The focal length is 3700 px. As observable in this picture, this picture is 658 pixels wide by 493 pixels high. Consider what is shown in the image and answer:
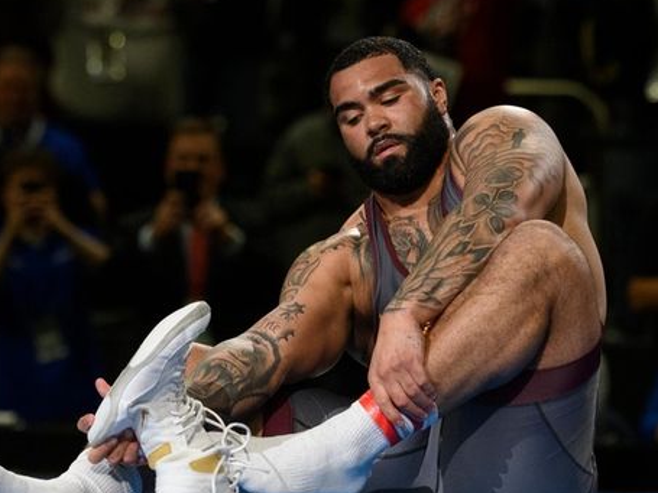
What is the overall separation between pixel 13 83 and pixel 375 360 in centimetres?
739

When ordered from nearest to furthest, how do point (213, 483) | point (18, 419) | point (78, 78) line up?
point (213, 483), point (18, 419), point (78, 78)

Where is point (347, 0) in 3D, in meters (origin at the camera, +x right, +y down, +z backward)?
(0.08, -1.01, -15.23)

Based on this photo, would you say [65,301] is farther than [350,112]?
Yes

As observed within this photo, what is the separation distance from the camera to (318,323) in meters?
6.68

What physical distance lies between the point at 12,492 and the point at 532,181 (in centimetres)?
110

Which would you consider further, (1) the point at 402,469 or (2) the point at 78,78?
(2) the point at 78,78

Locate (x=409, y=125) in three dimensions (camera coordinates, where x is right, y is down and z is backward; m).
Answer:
(0.15, -0.22, -6.71)

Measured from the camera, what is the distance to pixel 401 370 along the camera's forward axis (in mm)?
5724

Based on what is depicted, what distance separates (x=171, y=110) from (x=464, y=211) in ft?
28.4

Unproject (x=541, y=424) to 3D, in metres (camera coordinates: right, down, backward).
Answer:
(0.35, 0.29, -6.06)

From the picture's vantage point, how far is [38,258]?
12.5m

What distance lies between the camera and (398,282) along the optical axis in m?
6.70

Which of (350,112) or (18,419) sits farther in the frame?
(18,419)

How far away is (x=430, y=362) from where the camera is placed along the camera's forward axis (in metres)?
5.80

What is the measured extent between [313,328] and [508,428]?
67 cm

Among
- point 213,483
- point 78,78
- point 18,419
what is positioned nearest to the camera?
point 213,483

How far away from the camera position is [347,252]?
6854mm

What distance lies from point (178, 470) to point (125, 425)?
18 centimetres

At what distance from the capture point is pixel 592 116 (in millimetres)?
14387

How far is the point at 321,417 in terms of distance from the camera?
20.7ft

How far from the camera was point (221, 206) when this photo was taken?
43.5ft

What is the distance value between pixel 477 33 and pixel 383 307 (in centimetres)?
736
